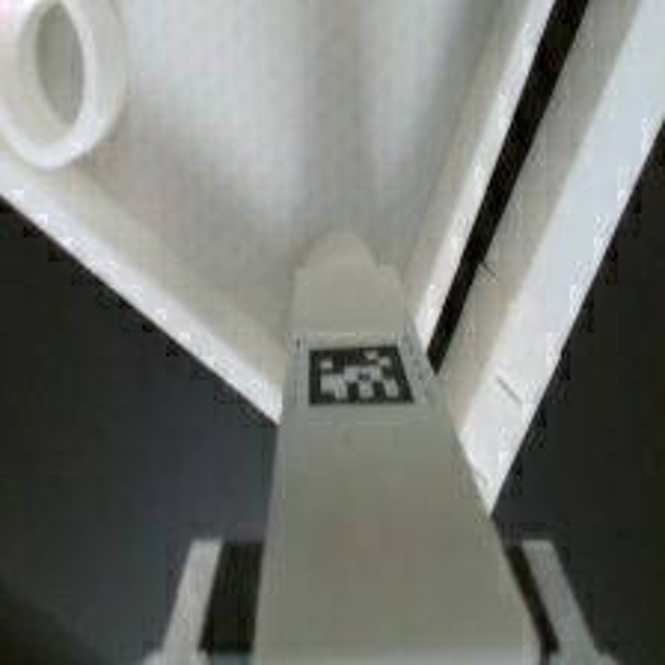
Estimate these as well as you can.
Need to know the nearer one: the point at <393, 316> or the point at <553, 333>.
point at <393, 316>
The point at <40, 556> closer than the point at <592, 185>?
no
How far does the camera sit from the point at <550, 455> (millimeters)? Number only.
203
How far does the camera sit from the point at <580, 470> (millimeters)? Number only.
205
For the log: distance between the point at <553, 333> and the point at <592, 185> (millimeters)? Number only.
30
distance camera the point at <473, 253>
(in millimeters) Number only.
183
